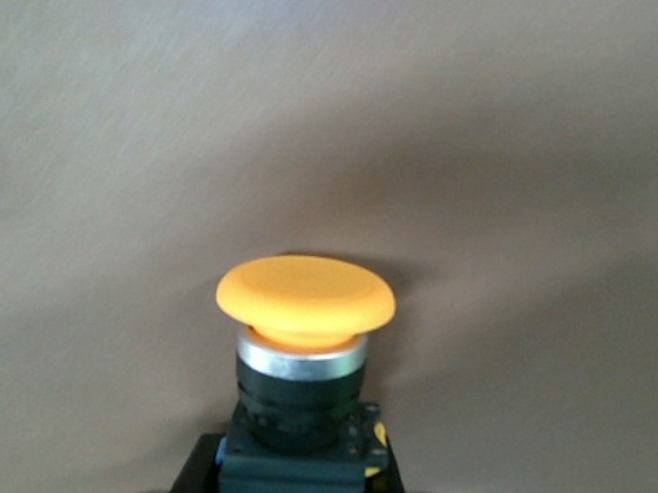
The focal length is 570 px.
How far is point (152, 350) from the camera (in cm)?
16.3
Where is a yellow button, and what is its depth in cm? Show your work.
Location: (311, 303)
Opposite edges: (218, 303), (393, 303)
Apparent span = 393 - 218 = 175 px
Real span ≈ 3.9 cm
Distance = focal length × real span / apparent span = 570 × 3.9 / 175 = 12.7 cm
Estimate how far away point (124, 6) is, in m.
0.139
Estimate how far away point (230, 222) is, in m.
0.153
